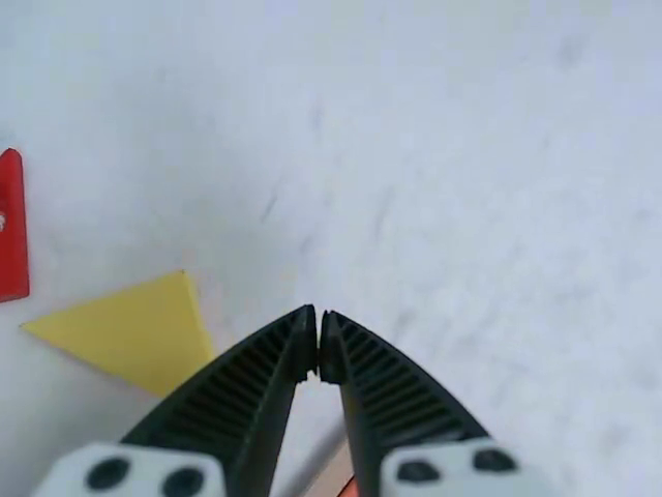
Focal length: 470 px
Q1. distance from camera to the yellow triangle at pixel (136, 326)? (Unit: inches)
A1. That's 7.7 in.

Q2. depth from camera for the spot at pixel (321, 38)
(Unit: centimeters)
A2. Estimated at 24.3 cm.

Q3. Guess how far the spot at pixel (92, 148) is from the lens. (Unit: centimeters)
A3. About 21.9 cm from the camera.

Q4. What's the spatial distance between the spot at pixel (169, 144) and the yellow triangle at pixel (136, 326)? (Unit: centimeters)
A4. Best guess: 8.6 cm.

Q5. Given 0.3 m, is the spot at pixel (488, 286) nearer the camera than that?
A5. Yes

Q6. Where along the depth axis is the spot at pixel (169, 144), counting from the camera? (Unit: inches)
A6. Around 8.7 in.

